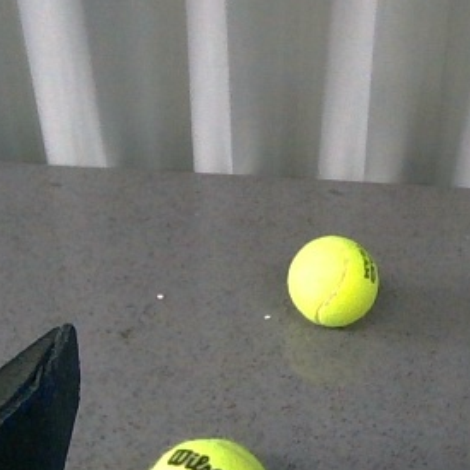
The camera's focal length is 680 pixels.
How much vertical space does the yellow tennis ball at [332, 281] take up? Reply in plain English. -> In this pose, the height of the yellow tennis ball at [332, 281] is 6.3 centimeters.
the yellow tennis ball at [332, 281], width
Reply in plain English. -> Measured across, the yellow tennis ball at [332, 281] comes to 6.6 centimeters.
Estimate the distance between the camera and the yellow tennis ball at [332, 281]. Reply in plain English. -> Relative to the camera, the yellow tennis ball at [332, 281] sits at a depth of 48.2 centimeters.
